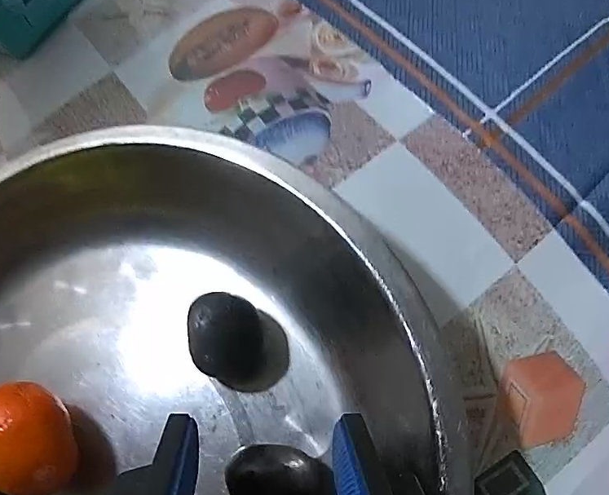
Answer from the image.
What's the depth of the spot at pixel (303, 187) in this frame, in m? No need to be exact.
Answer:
Around 0.15 meters
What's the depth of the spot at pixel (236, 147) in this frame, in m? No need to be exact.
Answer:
Around 0.15 meters
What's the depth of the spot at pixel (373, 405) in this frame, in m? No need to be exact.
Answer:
Around 0.14 meters
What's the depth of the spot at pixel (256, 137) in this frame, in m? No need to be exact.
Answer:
Around 0.19 meters
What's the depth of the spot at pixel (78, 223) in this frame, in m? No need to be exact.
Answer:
Around 0.18 meters
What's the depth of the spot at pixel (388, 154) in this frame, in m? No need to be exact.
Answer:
Around 0.18 meters
